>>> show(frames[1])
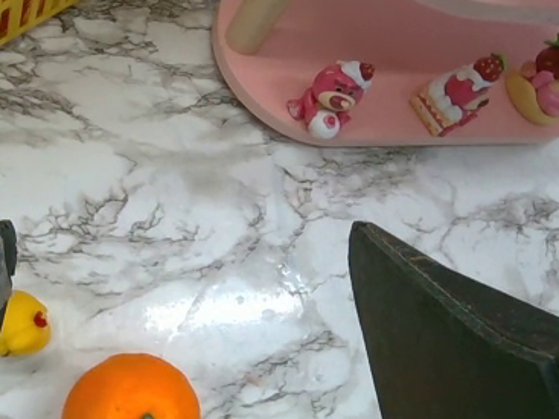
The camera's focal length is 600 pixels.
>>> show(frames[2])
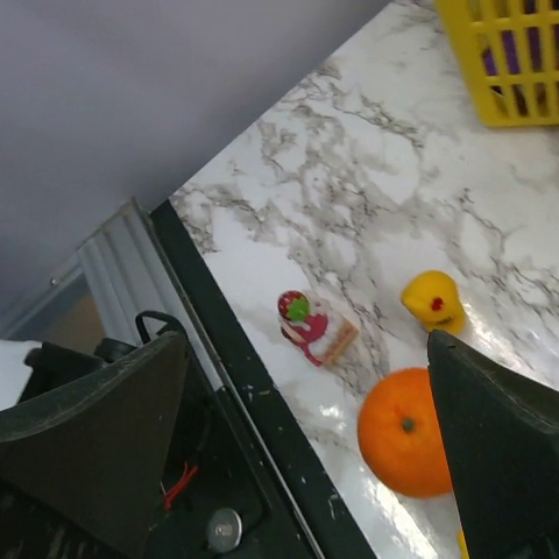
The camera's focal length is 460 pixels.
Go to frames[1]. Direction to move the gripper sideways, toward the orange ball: left.
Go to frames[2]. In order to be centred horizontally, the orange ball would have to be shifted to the left.
